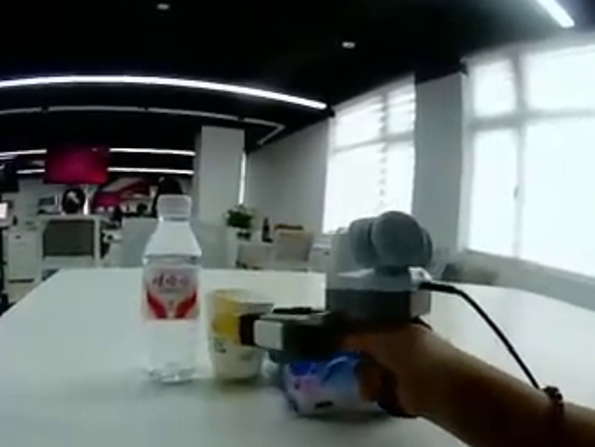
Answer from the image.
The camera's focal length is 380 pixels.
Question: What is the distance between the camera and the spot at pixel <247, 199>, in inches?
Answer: 280.8

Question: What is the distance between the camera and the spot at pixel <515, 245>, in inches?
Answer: 101.7

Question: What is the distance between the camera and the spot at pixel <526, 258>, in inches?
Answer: 97.7

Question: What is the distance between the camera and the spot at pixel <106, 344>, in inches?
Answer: 16.2

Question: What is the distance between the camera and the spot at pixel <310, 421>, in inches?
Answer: 11.1

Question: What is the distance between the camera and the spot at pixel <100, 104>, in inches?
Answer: 191.7

